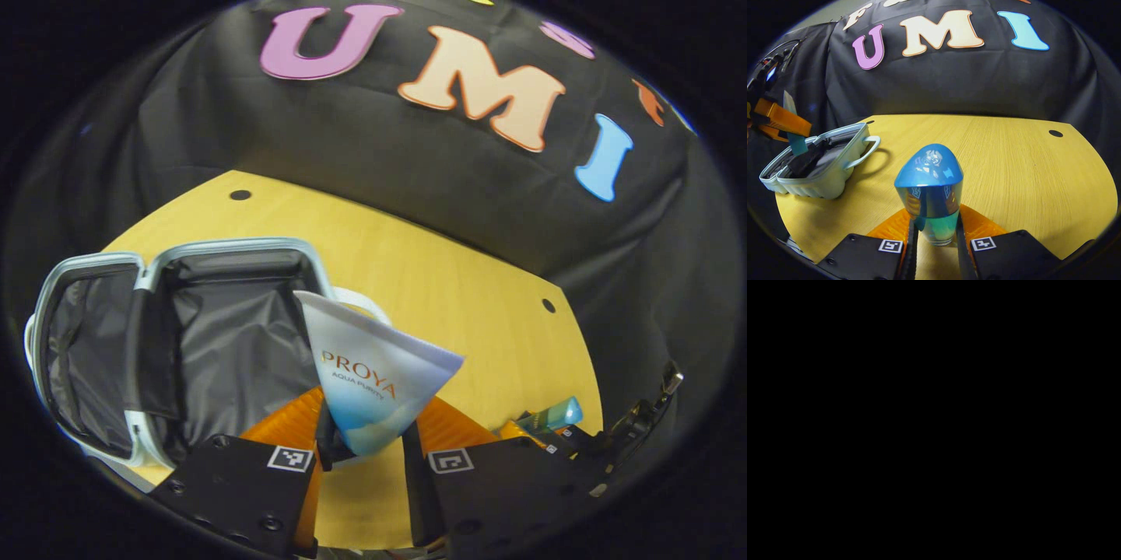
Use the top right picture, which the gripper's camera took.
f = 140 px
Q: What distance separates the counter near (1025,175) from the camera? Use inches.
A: About 9 inches.
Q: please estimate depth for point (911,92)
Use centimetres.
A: About 65 centimetres.
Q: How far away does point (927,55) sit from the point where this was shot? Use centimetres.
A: About 51 centimetres.
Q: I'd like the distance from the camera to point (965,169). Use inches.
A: About 11 inches.
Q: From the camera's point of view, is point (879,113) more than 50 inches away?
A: No.
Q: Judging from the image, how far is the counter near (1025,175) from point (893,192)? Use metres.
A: About 0.26 metres.
